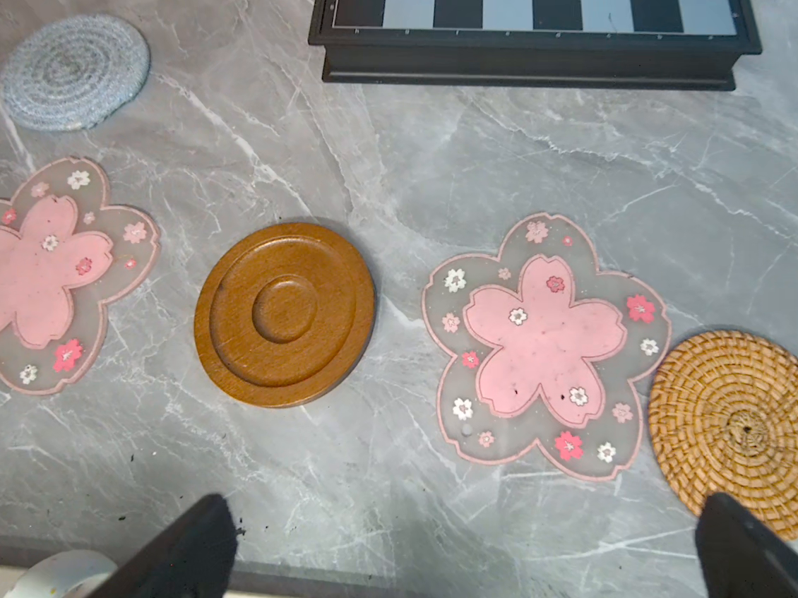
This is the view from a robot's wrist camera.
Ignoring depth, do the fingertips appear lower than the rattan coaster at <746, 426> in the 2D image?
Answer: Yes.
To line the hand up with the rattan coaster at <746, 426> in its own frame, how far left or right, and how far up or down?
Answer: You'd move 16.5 centimeters to the right and 12.2 centimeters down.
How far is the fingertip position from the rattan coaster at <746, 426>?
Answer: It measures 24.7 centimeters.
